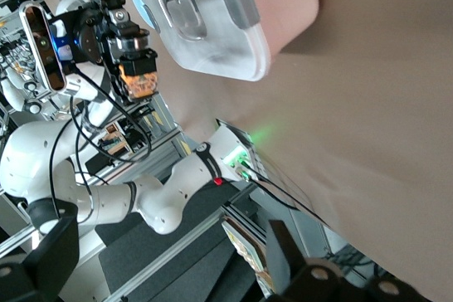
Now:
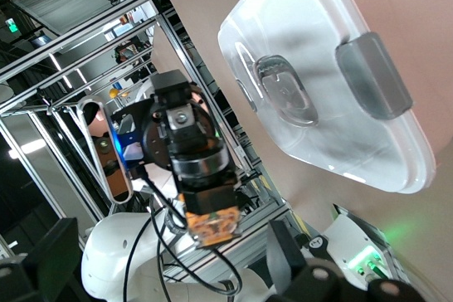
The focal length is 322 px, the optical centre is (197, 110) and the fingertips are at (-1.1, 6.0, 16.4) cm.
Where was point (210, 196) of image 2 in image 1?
[141, 63]
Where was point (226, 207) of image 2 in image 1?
[150, 71]
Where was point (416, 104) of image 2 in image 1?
[262, 19]
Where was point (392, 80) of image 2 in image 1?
[250, 3]
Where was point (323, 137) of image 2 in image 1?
[209, 47]
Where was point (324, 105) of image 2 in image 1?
[211, 22]
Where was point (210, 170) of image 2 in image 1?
[140, 47]
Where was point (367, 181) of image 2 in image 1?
[235, 74]
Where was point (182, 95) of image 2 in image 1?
[118, 1]
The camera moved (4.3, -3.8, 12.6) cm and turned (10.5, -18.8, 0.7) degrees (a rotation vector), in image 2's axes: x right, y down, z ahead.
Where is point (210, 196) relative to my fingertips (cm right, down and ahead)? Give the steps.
In image 1: (141, 63)
Lens distortion: small
With the camera's turn undone = (141, 63) rotated by (-10.5, 18.8, -0.7) degrees = (248, 123)
Parallax in y = 123 - 196 = -73 px
Pixels from centre = 123 - 110 = 13 px
Depth = (focal length × move down - pixels from centre × move ahead) / parallax = (322 × (-3.8) - 13 × 12.6) / (-73) = (-1223.6 - 163.8) / (-73) = -1387.4 / (-73) = 19.0 cm
Right of the camera = (x - centre x) × depth / focal length = (210 - 197) × 19.0 / 322 = 0.8 cm
Down from the camera = (y - centre y) × depth / focal length = (196 - 110) × 19.0 / 322 = 5.1 cm
From the fingertips = (right, down, depth) - fingertips = (0.8, 5.1, 19.0) - (-1.1, 6.0, 16.4) = (1.9, -0.9, 2.6) cm
If I closed now, would that point be between the fingertips? no
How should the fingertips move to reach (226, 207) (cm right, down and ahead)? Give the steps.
In image 1: (150, 71)
Lens distortion: small
With the camera's turn undone = (150, 71) rotated by (-10.5, 18.8, -0.7) degrees = (257, 131)
Parallax in y = 131 - 207 = -76 px
Pixels from centre = 131 - 110 = 21 px
Depth = (focal length × move down - pixels from centre × move ahead) / parallax = (322 × (-3.8) - 21 × 12.6) / (-76) = (-1223.6 - 264.6) / (-76) = -1488.2 / (-76) = 19.6 cm
Right of the camera = (x - centre x) × depth / focal length = (226 - 197) × 19.6 / 322 = 1.8 cm
Down from the camera = (y - centre y) × depth / focal length = (207 - 110) × 19.6 / 322 = 5.9 cm
From the fingertips = (right, down, depth) - fingertips = (1.8, 5.9, 19.6) - (-1.1, 6.0, 16.4) = (2.9, -0.1, 3.2) cm
If I closed now, would that point be between the fingertips? no
